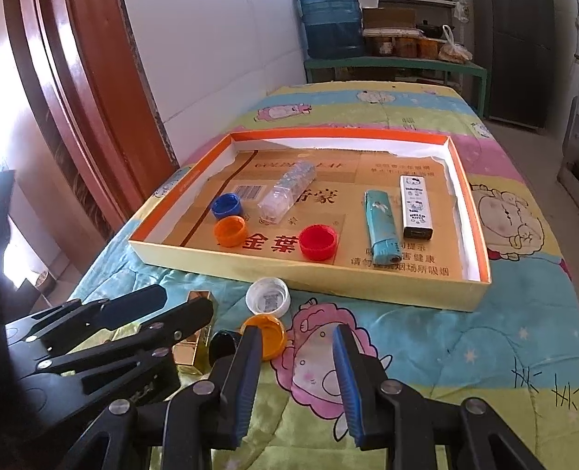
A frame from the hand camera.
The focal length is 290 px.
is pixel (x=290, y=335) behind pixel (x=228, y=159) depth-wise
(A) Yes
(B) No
B
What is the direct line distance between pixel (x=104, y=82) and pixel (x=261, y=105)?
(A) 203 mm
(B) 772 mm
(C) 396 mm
C
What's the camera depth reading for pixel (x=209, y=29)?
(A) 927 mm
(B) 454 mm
B
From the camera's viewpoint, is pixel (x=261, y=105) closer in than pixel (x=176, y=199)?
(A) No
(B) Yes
A
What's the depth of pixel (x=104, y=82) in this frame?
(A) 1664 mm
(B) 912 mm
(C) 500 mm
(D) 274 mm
D
